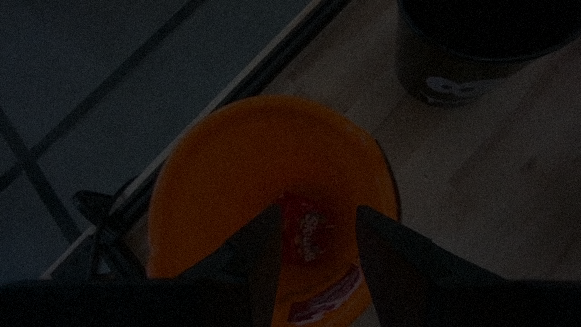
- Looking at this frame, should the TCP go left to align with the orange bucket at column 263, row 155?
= Yes.
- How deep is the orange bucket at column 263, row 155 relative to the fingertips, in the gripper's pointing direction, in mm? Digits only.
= 166
